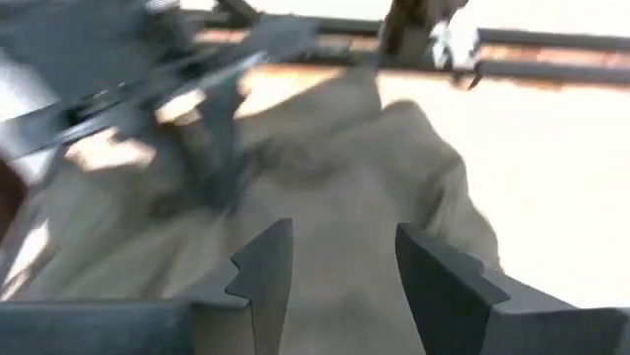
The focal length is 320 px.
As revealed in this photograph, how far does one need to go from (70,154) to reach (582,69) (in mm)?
588

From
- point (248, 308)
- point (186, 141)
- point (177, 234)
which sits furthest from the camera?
point (177, 234)

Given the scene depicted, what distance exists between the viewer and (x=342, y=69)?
1.272ft

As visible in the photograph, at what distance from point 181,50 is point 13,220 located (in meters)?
0.281

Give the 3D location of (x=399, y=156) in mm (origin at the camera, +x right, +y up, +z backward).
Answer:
(87, 22, -329)

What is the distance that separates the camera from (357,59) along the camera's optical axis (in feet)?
1.262

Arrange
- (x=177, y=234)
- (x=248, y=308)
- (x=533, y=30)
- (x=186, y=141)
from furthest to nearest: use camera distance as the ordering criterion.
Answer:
(x=533, y=30) > (x=177, y=234) > (x=186, y=141) > (x=248, y=308)

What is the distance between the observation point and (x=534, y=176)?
328 millimetres

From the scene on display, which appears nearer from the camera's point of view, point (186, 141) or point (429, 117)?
point (186, 141)

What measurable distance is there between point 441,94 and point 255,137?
0.220m

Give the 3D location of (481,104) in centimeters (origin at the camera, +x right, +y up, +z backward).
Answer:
(19.1, 8.3, -36.6)

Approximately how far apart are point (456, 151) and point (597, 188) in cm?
14.6

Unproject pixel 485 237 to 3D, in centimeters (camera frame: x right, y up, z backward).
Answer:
(15.9, -5.6, -29.7)

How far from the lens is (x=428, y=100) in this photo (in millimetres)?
369

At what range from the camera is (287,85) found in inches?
14.94

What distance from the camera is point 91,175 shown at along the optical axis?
0.322 metres

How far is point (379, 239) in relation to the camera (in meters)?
0.294

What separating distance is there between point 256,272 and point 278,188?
25.1cm

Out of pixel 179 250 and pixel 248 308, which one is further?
pixel 179 250

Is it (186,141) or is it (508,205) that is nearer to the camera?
(186,141)

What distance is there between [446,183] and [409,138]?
0.207 ft

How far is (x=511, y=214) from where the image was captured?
1.021 feet

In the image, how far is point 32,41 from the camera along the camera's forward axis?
0.127m
